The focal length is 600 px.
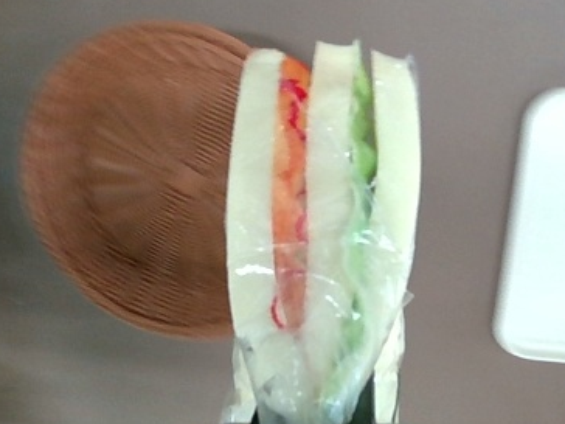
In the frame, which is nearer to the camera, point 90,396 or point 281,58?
point 281,58

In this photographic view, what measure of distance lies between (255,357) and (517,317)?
500 millimetres

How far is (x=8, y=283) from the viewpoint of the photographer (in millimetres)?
697

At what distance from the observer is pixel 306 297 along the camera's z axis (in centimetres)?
13.6

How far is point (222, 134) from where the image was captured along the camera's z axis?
0.569 metres

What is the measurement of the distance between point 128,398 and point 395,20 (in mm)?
503

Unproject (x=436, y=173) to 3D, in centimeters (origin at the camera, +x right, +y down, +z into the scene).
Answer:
(14.4, -3.6, 54.6)

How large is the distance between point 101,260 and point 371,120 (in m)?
0.502

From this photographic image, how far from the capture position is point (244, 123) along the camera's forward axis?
0.165 metres

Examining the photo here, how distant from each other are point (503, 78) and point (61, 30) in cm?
41.0

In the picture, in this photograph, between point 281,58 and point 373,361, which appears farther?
point 281,58

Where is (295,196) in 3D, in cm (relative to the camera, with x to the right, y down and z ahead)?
(0.4, -0.4, 14.9)

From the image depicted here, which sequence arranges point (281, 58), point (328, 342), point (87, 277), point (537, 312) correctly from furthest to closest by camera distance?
point (87, 277), point (537, 312), point (281, 58), point (328, 342)

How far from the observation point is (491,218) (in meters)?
0.547

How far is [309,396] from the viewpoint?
0.125 metres

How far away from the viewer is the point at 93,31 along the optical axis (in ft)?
1.916

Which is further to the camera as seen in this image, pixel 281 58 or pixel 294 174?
pixel 281 58

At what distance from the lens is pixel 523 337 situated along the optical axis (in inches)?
22.51

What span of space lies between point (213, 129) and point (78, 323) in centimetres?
28.1

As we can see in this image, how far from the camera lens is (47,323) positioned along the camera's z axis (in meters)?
0.702

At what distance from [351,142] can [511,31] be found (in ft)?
1.324

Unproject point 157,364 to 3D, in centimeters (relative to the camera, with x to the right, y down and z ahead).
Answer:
(-13.4, 16.6, 68.7)

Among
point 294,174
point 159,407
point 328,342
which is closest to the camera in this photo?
point 328,342
